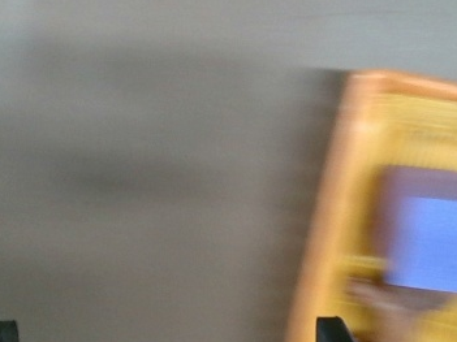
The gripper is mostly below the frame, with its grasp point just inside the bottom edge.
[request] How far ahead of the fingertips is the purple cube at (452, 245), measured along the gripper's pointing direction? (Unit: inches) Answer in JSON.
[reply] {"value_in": 5.1}
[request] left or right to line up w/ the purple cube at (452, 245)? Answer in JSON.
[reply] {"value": "right"}
